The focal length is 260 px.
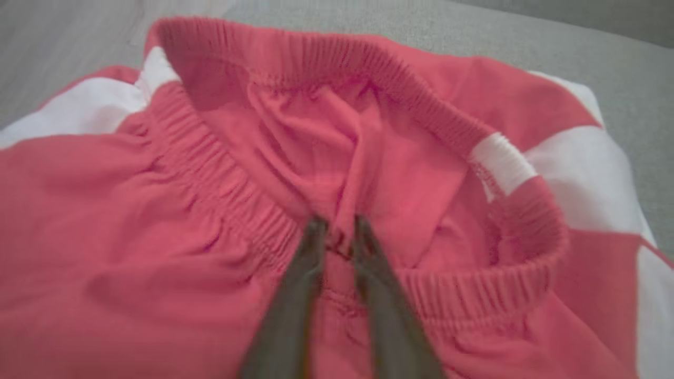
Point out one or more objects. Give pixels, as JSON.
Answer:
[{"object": "garment", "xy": [157, 210]}]

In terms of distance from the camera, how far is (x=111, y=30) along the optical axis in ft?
2.024

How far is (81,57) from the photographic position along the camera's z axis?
1.947 ft
